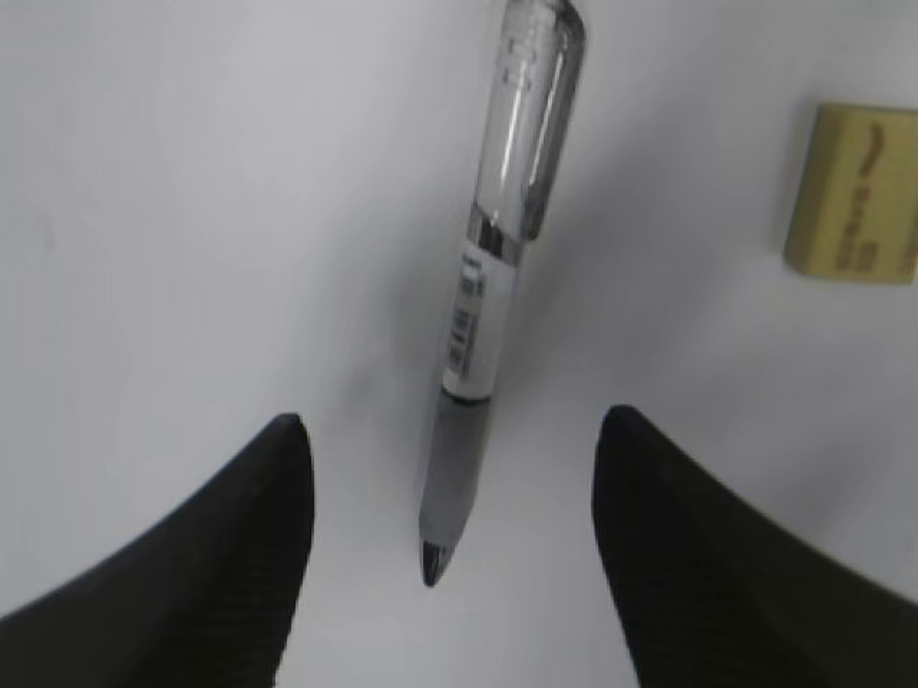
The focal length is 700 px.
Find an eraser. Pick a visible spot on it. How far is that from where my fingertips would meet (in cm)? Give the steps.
Where the fingertips would meet: pixel (455, 464), depth: about 12.1 cm
Eraser: pixel (852, 189), depth: about 12.8 cm
Ahead = object depth - fingertip depth = 12.8 - 12.1 = 0.7 cm
Right of the fingertips: about 7.2 cm
Down from the fingertips: about -4.8 cm
Distance = sqrt(ahead^2 + right^2 + down^2) = sqrt(0.7^2 + 7.2^2 + (-4.8)^2) = 8.7 cm
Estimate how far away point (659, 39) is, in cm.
12.8
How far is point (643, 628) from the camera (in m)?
0.10
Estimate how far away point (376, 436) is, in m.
0.16
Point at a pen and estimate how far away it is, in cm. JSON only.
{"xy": [488, 301], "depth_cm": 14.1}
